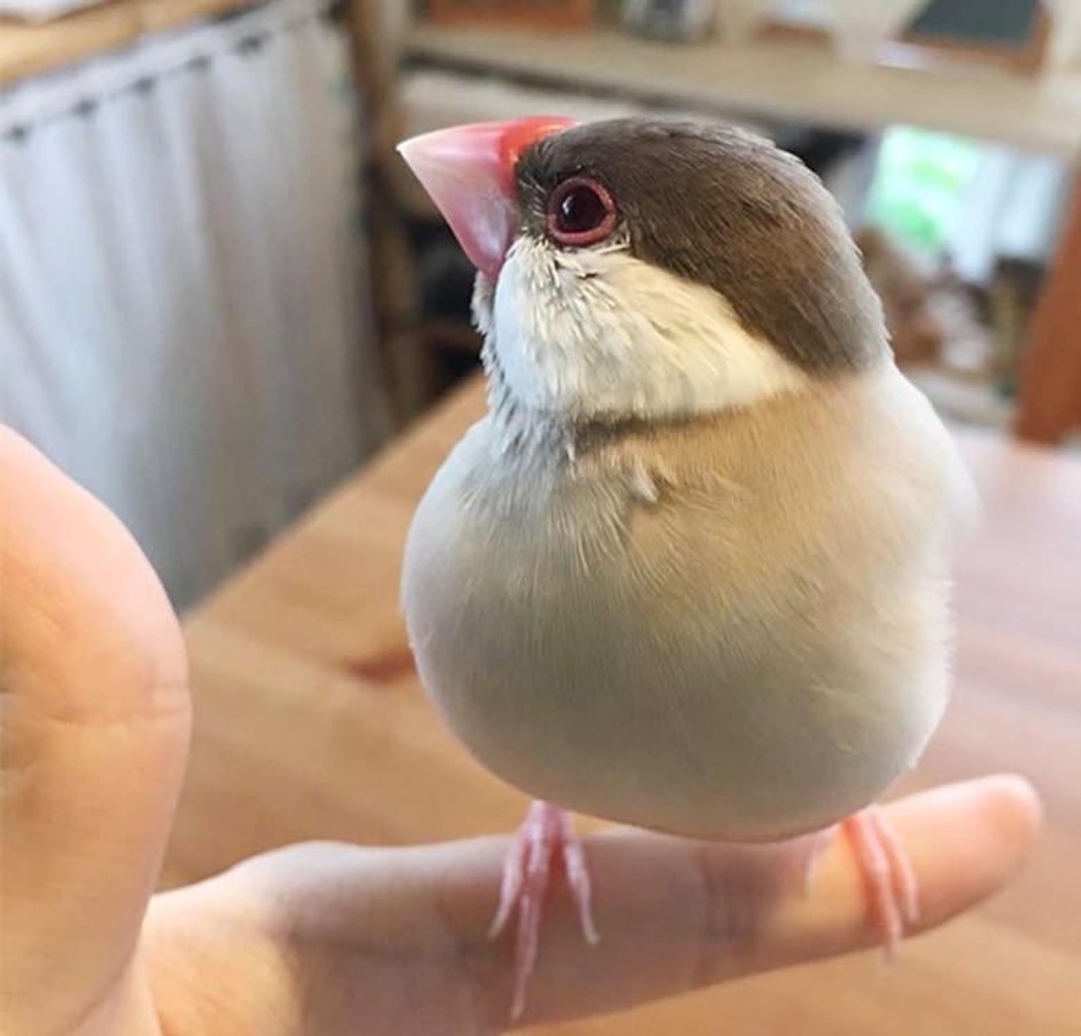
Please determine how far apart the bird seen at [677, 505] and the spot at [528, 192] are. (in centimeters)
3.4 cm.
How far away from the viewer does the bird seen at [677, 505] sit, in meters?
0.193 m.
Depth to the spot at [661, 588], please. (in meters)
0.192 m.
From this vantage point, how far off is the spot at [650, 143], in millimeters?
191 mm.
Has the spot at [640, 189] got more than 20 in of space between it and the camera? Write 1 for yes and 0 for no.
0
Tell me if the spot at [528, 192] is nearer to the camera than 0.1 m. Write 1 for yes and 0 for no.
0
